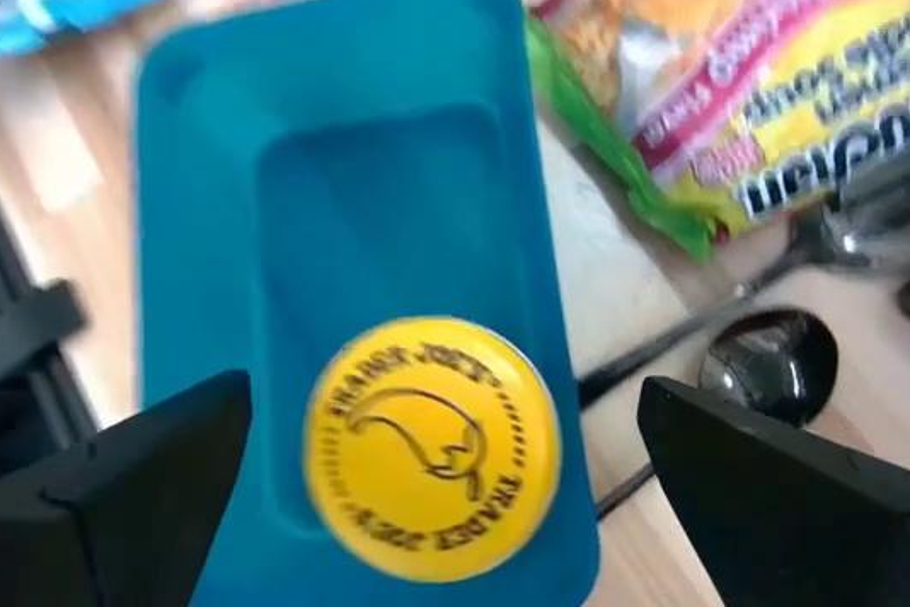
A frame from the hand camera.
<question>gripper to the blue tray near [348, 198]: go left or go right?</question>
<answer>left</answer>
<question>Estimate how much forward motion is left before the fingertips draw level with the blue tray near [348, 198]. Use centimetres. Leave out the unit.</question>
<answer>13.8</answer>
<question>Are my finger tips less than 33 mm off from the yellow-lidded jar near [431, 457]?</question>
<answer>Yes.</answer>
